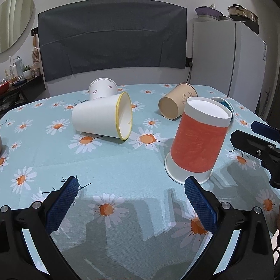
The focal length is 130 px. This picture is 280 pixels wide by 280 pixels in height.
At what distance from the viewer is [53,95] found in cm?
85.2

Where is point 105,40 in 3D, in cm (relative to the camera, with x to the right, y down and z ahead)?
(-23.1, -70.8, 72.5)

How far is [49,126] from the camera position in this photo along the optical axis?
0.821 ft

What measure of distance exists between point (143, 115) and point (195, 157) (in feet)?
0.60

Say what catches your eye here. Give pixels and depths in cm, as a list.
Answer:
- orange-banded paper cup (198, 140): 12.3 cm
- daisy tablecloth (109, 168): 17.2 cm

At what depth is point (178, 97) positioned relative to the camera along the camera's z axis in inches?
10.00

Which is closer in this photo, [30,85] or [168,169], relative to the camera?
[168,169]

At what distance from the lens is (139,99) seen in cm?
37.1

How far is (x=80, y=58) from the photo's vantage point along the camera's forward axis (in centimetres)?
75.6

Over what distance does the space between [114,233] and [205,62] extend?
1.16 m

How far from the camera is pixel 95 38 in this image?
69.5 cm

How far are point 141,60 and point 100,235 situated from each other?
1.06 metres

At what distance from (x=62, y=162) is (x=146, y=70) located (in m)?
0.99

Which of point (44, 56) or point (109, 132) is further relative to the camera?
point (44, 56)

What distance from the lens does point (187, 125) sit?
0.419 ft

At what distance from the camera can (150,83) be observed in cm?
102.4

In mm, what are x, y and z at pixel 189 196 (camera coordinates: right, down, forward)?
(43, 48, 101)

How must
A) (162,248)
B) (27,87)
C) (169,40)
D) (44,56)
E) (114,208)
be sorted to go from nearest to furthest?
(162,248)
(114,208)
(27,87)
(44,56)
(169,40)
